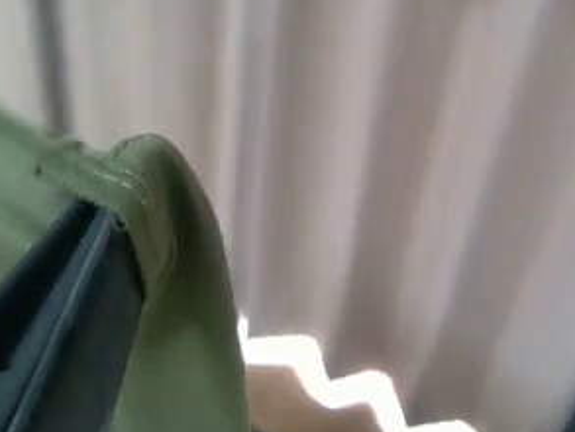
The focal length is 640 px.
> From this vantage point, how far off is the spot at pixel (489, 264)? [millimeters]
Somewhere near 909 millimeters.
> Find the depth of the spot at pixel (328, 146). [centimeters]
Somewhere near 95.6 centimeters.
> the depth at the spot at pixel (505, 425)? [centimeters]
It's about 107.3 centimeters away.
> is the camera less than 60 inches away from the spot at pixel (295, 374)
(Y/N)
Y
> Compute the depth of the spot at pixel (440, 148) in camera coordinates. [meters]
Roughly 0.855 meters.
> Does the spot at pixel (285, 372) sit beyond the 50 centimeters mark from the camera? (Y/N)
Y
